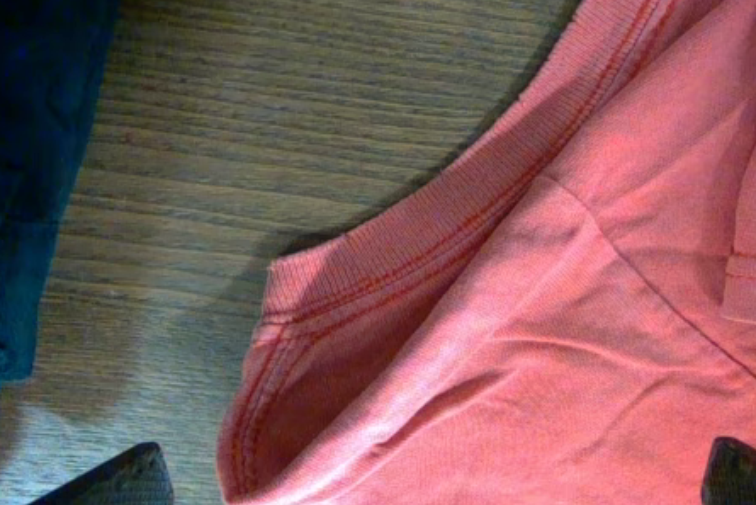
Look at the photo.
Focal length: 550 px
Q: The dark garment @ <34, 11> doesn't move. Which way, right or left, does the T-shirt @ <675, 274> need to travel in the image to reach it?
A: left
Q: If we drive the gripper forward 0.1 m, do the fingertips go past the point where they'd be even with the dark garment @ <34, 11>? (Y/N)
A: Y
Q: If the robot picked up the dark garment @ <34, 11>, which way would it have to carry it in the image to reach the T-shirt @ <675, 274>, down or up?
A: down
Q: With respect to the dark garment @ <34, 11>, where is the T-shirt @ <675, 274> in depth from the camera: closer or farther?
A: farther
